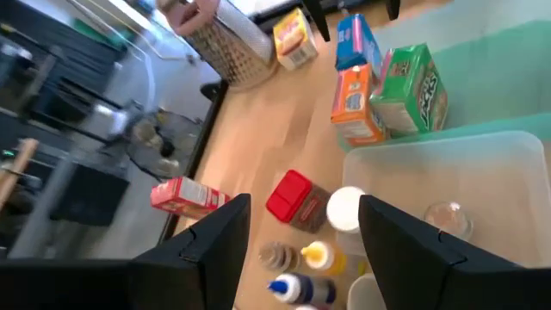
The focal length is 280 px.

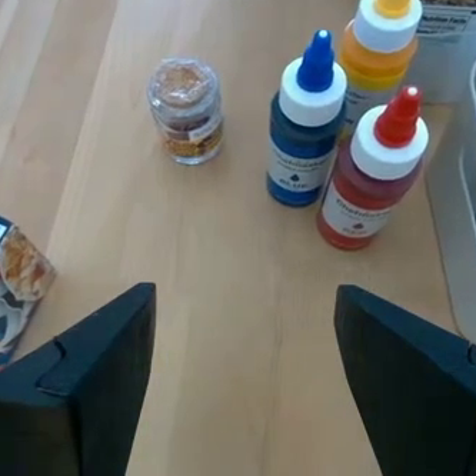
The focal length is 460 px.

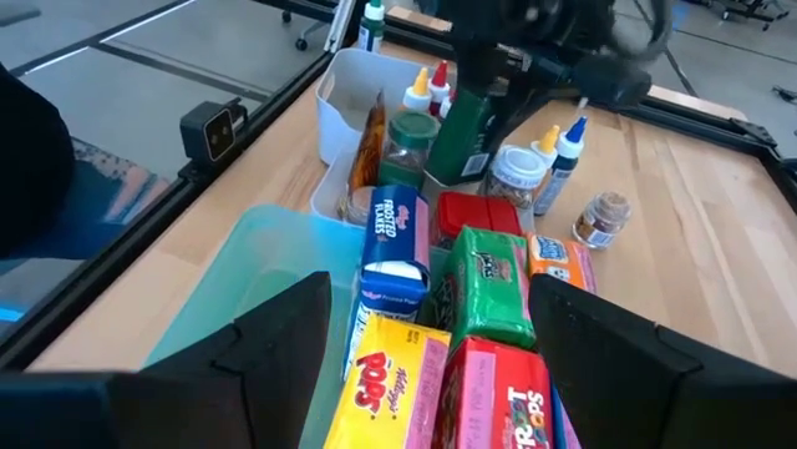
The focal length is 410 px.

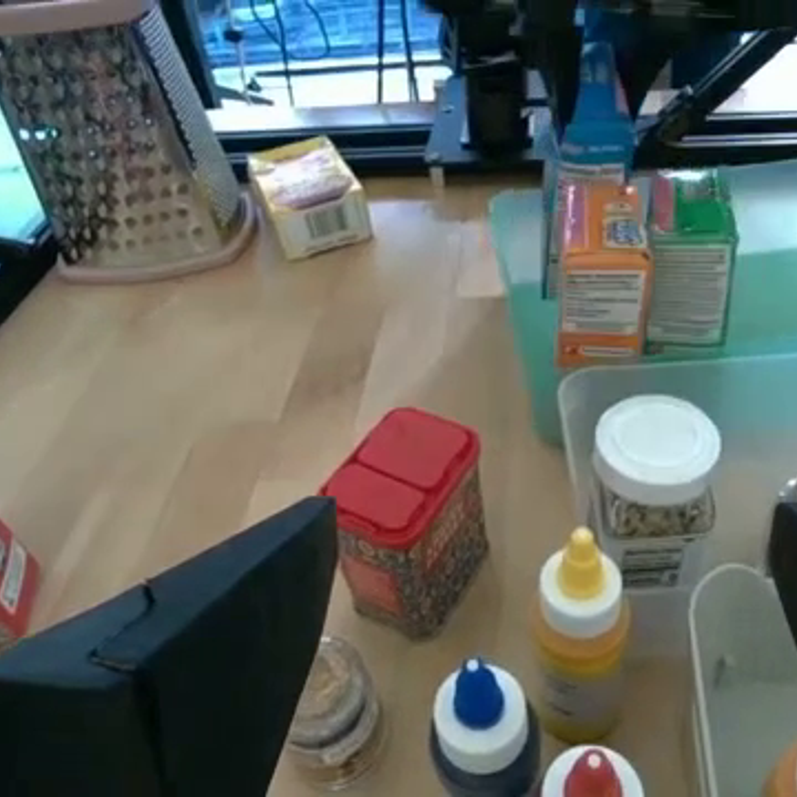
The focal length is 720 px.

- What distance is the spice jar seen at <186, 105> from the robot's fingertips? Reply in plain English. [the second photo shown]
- The gap between the jaw tips and the spice jar seen at <186, 105> is about 6.2 inches.
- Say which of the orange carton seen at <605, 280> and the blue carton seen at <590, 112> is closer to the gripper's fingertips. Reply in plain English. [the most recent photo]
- Given the orange carton seen at <605, 280> and the blue carton seen at <590, 112>, the closer one to the gripper is the orange carton.
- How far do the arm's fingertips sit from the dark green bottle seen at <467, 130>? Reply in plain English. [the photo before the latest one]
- The dark green bottle seen at <467, 130> sits 8.9 inches from the gripper's fingertips.
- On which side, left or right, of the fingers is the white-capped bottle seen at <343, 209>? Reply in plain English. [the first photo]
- For alignment with the white-capped bottle seen at <343, 209>, the direction of travel is right.
